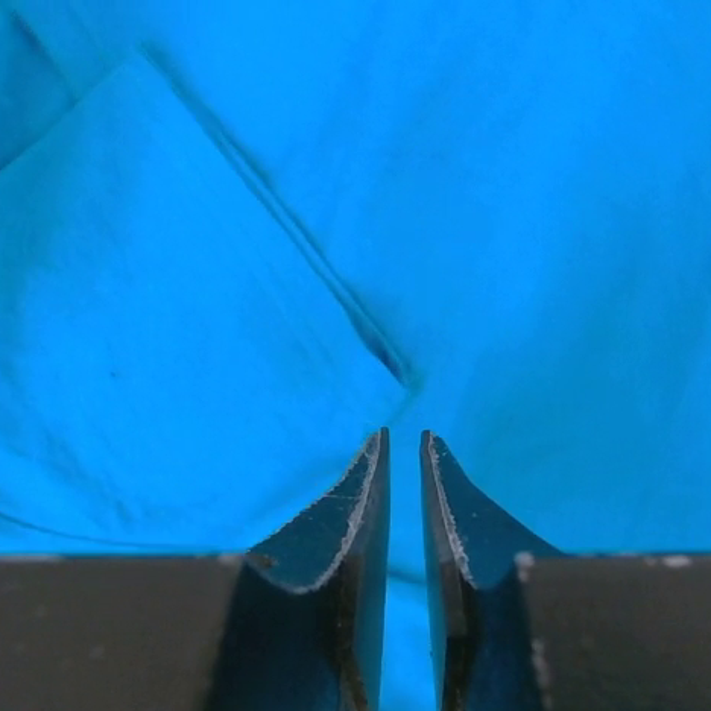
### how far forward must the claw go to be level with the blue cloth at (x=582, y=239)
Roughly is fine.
4 inches

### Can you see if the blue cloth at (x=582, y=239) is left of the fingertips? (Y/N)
N

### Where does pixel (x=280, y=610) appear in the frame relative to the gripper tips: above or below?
below

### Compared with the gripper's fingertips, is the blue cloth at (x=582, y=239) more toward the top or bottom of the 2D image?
top

